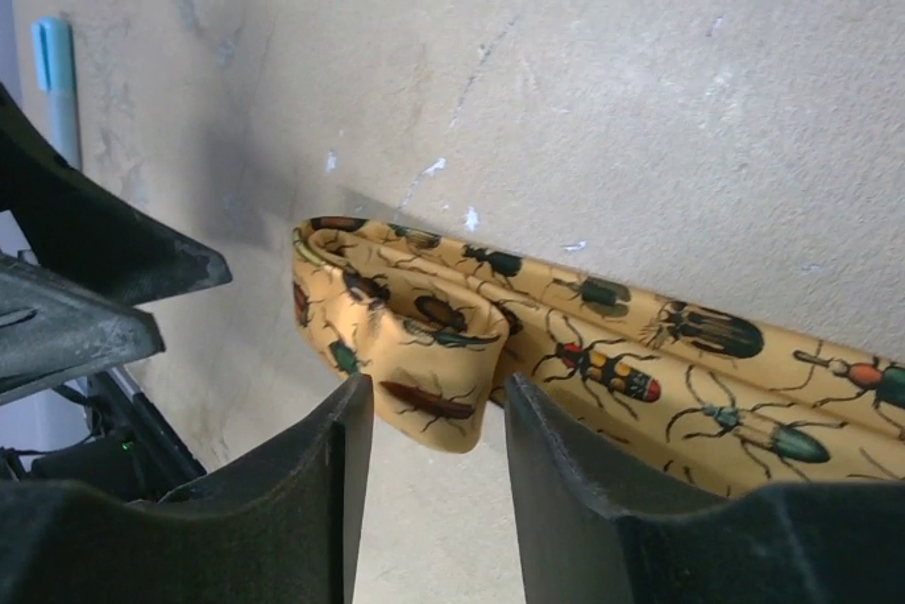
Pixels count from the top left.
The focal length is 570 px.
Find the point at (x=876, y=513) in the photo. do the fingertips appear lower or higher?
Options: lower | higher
higher
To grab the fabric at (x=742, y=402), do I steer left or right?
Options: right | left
right
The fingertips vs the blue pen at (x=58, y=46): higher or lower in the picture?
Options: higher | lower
lower
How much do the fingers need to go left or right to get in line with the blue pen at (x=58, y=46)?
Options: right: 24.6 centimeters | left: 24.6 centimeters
left: 24.6 centimeters
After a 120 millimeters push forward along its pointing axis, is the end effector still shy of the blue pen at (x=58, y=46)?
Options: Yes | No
Yes
